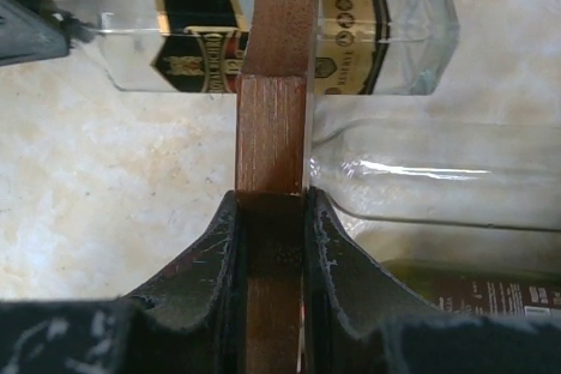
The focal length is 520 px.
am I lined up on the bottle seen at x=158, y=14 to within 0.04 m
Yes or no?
No.
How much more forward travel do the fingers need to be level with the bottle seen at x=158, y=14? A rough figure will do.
Roughly 5 in.
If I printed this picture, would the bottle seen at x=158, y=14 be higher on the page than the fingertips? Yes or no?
Yes.
